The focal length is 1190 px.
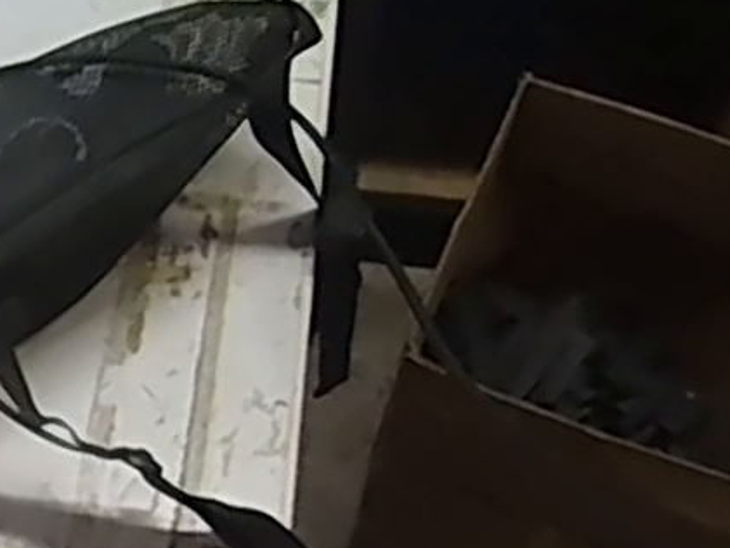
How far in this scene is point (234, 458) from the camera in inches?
22.00

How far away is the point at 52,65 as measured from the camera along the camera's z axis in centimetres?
62.3

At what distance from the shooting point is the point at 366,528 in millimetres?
1220

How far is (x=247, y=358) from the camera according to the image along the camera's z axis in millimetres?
599

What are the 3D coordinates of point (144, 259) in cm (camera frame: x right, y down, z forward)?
(-11.8, -0.8, 62.5)

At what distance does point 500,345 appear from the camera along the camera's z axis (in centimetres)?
132.2

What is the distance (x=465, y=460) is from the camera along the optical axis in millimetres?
1041

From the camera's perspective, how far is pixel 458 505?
1.101 meters

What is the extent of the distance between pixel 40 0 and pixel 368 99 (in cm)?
73.5

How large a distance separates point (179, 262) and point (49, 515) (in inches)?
6.07

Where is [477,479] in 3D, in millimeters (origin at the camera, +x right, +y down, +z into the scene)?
(97, 180, 1057)

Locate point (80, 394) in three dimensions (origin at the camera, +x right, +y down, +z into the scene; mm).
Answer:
(-140, 59, 573)

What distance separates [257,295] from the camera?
2.042 feet

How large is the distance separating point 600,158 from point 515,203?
103mm

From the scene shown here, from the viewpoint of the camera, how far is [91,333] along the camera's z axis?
59.3 cm

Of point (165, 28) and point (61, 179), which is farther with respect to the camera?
point (165, 28)

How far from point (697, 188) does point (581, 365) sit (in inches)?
8.59

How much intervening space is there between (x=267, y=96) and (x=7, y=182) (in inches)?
5.28

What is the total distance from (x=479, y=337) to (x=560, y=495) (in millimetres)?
328
